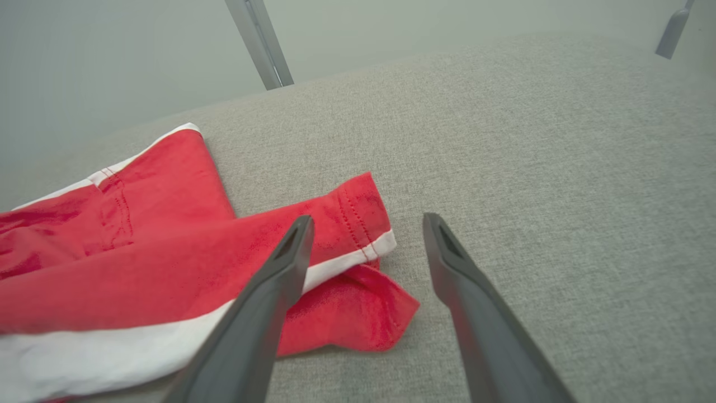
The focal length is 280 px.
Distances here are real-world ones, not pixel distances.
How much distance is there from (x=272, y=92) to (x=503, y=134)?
0.963ft

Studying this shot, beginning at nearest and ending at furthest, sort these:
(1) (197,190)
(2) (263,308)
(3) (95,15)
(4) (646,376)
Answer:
(2) (263,308) < (4) (646,376) < (1) (197,190) < (3) (95,15)

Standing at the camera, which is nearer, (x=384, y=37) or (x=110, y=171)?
(x=110, y=171)

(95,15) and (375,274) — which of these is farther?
(95,15)

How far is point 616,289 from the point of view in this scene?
11.7 cm

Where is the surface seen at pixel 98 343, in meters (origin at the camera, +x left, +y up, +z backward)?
(0.121, -0.067, -0.123)

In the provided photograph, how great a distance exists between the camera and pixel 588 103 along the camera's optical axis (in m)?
0.205

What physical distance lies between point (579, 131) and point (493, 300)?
0.592 feet

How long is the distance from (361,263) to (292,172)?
113 millimetres

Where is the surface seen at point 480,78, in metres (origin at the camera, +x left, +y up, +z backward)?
(-0.118, 0.116, -0.264)

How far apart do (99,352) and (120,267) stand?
3.9cm

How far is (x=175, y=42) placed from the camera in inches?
23.98

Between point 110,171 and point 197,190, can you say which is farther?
point 110,171

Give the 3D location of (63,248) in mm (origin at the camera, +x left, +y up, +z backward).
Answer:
(222, -37, -199)

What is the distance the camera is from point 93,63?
0.622 metres

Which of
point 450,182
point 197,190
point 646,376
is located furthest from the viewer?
point 197,190

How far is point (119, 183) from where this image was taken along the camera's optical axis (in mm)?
239

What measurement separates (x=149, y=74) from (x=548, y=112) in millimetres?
817

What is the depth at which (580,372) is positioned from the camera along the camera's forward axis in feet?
0.337

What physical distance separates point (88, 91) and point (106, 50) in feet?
0.445

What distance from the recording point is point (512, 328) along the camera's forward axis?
0.204 feet

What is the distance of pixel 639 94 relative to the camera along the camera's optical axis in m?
0.203

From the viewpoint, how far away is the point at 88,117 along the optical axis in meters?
0.712
